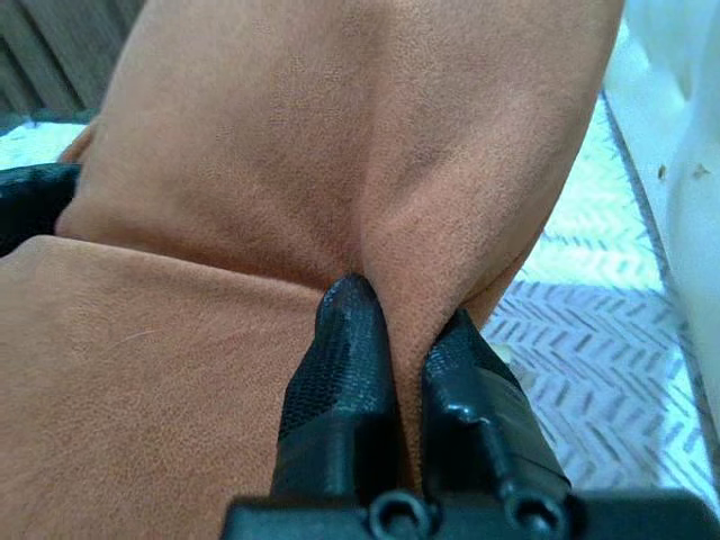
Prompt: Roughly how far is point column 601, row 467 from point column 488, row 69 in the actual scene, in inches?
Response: The actual distance between point column 601, row 467 and point column 488, row 69 is close to 13 in.

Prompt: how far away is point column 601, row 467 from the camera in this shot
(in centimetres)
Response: The depth of point column 601, row 467 is 32 cm.

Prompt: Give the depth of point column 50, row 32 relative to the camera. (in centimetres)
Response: Along the camera's viewing axis, point column 50, row 32 is 112 cm out.

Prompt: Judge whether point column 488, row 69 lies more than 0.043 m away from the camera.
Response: yes

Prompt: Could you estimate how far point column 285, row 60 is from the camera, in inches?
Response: Point column 285, row 60 sits 4 in from the camera.

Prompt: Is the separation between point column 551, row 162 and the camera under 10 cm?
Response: yes

